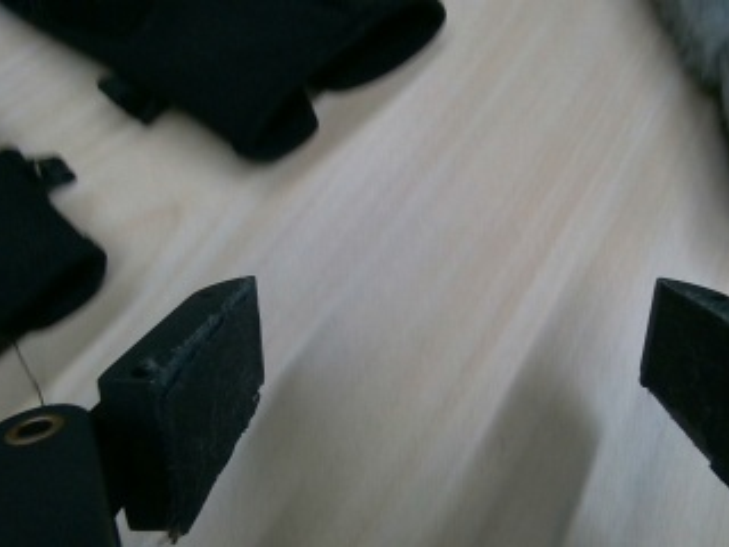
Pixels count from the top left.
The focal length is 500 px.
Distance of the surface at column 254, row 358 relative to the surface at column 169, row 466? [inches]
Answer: 1.0 in
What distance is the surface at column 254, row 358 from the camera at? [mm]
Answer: 89 mm
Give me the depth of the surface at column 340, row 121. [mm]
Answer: 150 mm
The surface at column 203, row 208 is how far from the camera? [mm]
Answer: 137 mm
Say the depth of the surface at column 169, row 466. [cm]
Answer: 6.5 cm
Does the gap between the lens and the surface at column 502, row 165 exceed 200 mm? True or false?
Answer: false
